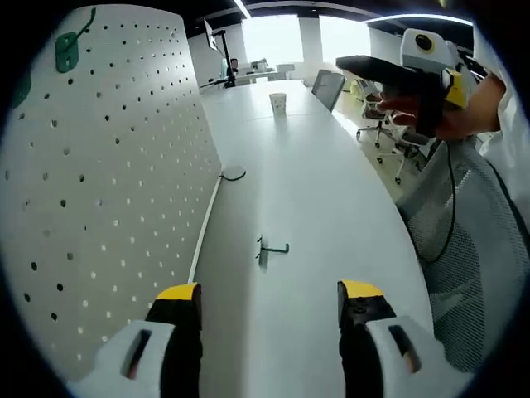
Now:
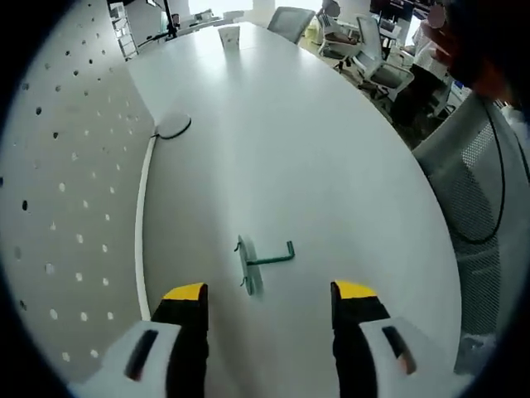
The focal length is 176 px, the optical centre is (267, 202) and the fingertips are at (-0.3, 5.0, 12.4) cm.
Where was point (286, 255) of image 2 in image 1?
[284, 249]
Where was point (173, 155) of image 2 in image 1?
[232, 191]
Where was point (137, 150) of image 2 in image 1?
[207, 181]
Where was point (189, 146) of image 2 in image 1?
[243, 187]
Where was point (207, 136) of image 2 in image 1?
[255, 180]
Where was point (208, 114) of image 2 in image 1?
[258, 164]
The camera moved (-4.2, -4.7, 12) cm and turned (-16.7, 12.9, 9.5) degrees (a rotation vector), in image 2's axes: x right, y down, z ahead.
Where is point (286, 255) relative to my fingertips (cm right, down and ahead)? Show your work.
Match in image 1: (284, 249)
Lens distortion: small
Corrected for the turn = (284, 249) rotated by (16.7, -12.9, -9.5) degrees = (247, 197)
Disparity in y = 197 - 255 = -58 px
Pixels from centre = 197 - 202 = -5 px
Depth = (focal length * move down - pixels from centre * move ahead) / disparity = (176 * (-4.7) - (-5) * 12) / (-58) = (-827.2 - (-60)) / (-58) = -767.2 / (-58) = 13.2 cm
Right of the camera = (x - centre x) * depth / focal length = (286 - 267) * 13.2 / 176 = 1.4 cm
Down from the camera = (y - centre y) * depth / focal length = (255 - 202) * 13.2 / 176 = 4.0 cm
Offset = (right, down, depth) - fingertips = (1.4, 4.0, 13.2) - (-0.3, 5.0, 12.4) = (1.7, -1.0, 0.8) cm
Would the fingertips close on that exact spot? maybe
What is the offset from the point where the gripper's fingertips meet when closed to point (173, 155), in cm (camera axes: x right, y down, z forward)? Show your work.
Match in image 1: (232, 191)
Lens distortion: too large to triangulate
Depth ~ 18.3 cm
Right of the camera ~ -11.3 cm
Down from the camera ~ -5.6 cm
Offset = (right, down, depth) - fingertips = (-11.3, -5.6, 18.3) - (-0.3, 5.0, 12.4) = (-11.0, -10.6, 5.9) cm
Would the fingertips close on that exact spot? no
